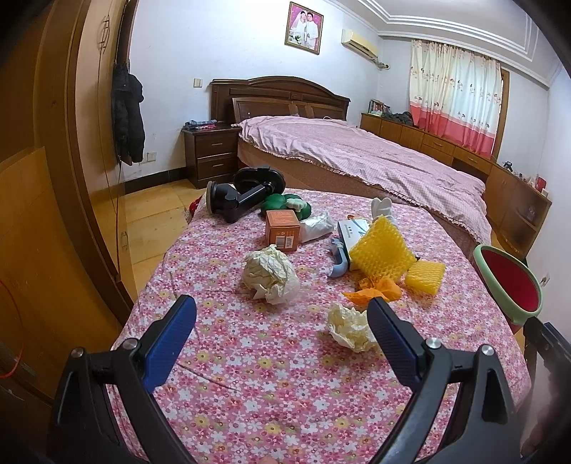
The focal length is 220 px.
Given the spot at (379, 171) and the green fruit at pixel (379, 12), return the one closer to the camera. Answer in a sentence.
This photo doesn't show any green fruit.

Taking the spot at (181, 340) as the reference, how far behind it is the spot at (202, 209) in depth? Answer in a sentence.
The front-to-back separation from the spot at (181, 340) back to the spot at (202, 209) is 32.5 centimeters.

what depth is the orange scrap at pixel (375, 291) at
Answer in a sentence.
Along the camera's viewing axis, the orange scrap at pixel (375, 291) is 22.8 centimeters out.

Checking: how far is the small paper wad at pixel (352, 330) from the spot at (217, 175)? Answer in a sentence.
Between the small paper wad at pixel (352, 330) and the spot at (217, 175), the distance is 187.8 centimeters.

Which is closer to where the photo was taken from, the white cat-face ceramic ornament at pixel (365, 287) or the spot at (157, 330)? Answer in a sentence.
I can't spot any white cat-face ceramic ornament.

Is it the spot at (438, 87) or the spot at (126, 270) that's closer to the camera? Answer in a sentence.
The spot at (438, 87) and the spot at (126, 270) differ in depth, and the closer of them is the spot at (126, 270).

Find a big paper ball. Give the pixel, then the depth in cm.
(271, 273), 23.6 centimeters

